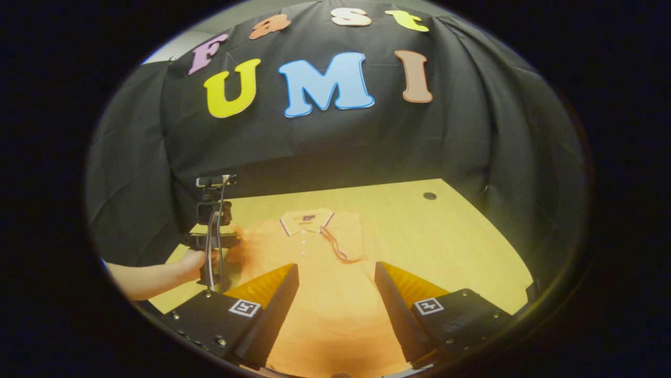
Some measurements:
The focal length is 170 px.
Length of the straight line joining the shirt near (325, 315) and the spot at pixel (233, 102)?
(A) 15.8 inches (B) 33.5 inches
(B)
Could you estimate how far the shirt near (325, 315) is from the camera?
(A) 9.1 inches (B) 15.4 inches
(A)
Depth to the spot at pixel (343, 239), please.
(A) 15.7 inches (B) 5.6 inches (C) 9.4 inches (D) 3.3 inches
(A)
